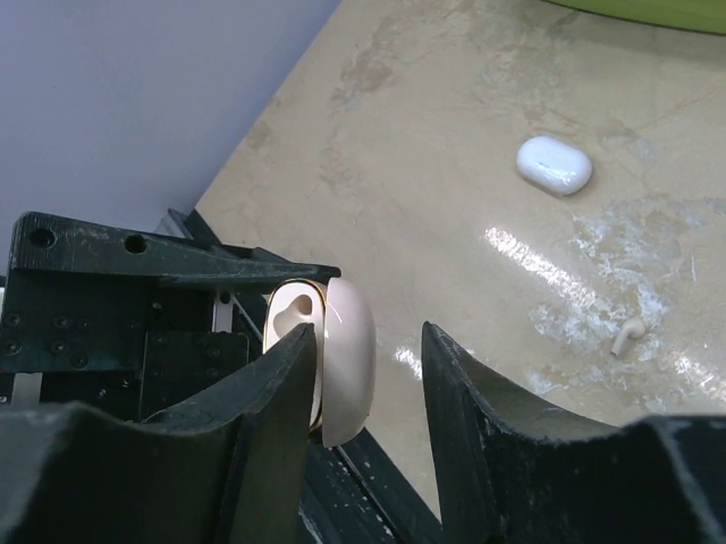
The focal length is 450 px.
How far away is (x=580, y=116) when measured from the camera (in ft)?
1.318

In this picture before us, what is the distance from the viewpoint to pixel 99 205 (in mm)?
641

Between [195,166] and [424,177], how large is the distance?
40.2cm

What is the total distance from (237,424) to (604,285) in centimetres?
35.0

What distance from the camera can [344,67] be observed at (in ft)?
1.964

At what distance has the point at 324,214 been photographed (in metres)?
0.536

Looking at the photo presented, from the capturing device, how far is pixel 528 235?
39.6 centimetres

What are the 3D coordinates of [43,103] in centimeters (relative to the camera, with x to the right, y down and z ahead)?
(-39.8, -21.3, 53.4)

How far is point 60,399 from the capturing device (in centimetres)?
17.7

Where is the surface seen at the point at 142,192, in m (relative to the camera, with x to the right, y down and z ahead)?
(-0.345, -0.130, 0.665)

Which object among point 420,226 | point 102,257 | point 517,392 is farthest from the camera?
point 420,226

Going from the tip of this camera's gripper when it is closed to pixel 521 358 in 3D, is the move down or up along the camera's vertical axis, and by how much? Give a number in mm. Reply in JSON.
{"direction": "down", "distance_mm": 48}

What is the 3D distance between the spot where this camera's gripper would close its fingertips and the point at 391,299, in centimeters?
30.4

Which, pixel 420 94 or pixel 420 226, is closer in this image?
pixel 420 226

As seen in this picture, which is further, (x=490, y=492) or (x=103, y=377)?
(x=103, y=377)

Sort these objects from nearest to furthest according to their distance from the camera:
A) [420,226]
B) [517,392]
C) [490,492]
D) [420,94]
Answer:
1. [490,492]
2. [517,392]
3. [420,226]
4. [420,94]

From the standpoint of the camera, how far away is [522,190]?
411mm

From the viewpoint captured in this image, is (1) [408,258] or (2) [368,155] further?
(2) [368,155]

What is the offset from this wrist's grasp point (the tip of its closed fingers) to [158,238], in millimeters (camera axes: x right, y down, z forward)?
(-84, -34, 29)

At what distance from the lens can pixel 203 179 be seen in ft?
2.336

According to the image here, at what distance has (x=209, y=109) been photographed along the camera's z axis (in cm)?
65.4

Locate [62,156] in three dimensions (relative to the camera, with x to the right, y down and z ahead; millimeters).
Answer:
(-406, -160, 579)

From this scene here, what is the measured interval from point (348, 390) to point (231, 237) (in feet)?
1.710

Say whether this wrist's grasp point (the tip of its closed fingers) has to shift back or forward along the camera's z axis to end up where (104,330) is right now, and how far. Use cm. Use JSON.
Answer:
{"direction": "forward", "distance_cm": 3.4}

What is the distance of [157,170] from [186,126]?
0.261ft

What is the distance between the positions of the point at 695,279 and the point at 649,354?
64mm

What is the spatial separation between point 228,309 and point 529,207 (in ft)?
0.947
